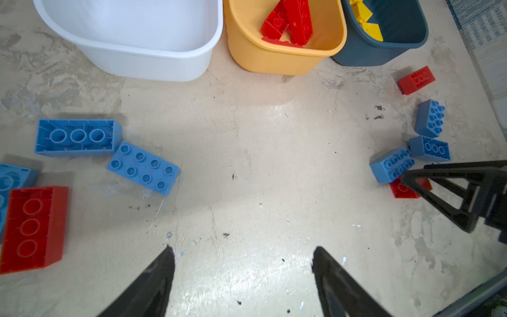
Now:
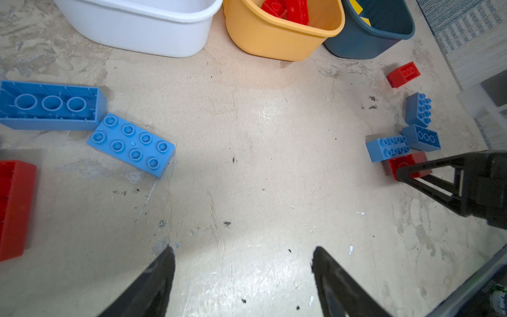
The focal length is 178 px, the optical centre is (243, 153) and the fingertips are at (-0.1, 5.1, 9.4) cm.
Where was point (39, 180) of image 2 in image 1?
[71, 198]
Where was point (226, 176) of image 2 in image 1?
[225, 192]
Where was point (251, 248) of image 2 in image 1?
[247, 257]
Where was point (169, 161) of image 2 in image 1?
[175, 180]
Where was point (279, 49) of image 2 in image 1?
[278, 69]
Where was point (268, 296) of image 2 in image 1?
[261, 299]
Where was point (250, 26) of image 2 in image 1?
[249, 51]
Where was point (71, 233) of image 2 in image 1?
[97, 242]
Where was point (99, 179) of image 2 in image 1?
[117, 197]
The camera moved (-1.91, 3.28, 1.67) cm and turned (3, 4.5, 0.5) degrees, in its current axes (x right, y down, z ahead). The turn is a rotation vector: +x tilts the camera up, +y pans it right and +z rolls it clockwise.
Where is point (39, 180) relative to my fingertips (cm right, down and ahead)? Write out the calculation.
In image 1: (71, 198)
Lens distortion: small
Without the rotation = (71, 198) rotated by (-3, -4.5, -0.5) degrees = (39, 214)
Disparity in y = 214 - 180 = 34 px
Pixels from centre = 214 - 153 = 61 px
Depth = (focal length × move down - pixels from centre × move ahead) / disparity = (178 × 3.28 - 61 × 1.67) / 34 = (583.84 - 101.87) / 34 = 481.97 / 34 = 14.2 cm
Right of the camera = (x - centre x) × depth / focal length = (39 - 243) × 14.2 / 178 = -16.3 cm
Down from the camera = (y - centre y) × depth / focal length = (180 - 153) × 14.2 / 178 = 2.2 cm
From the fingertips = (right, down, depth) - fingertips = (-16.3, 2.2, 14.2) - (-0.1, 5.1, 9.4) = (-16.2, -2.9, 4.8) cm
Between the fingers? no
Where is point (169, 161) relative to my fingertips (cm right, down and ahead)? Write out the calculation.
In image 1: (175, 180)
Lens distortion: small
Without the rotation = (175, 180) rotated by (-3, -4.5, -0.5) degrees = (158, 191)
Disparity in y = 191 - 161 = 30 px
Pixels from centre = 191 - 153 = 38 px
Depth = (focal length × move down - pixels from centre × move ahead) / disparity = (178 × 3.28 - 38 × 1.67) / 30 = (583.84 - 63.46) / 30 = 520.38 / 30 = 17.3 cm
Right of the camera = (x - centre x) × depth / focal length = (169 - 243) × 17.3 / 178 = -7.2 cm
Down from the camera = (y - centre y) × depth / focal length = (161 - 153) × 17.3 / 178 = 0.8 cm
From the fingertips = (right, down, depth) - fingertips = (-7.2, 0.8, 17.3) - (-0.1, 5.1, 9.4) = (-7.1, -4.3, 7.9) cm
Between the fingers? no
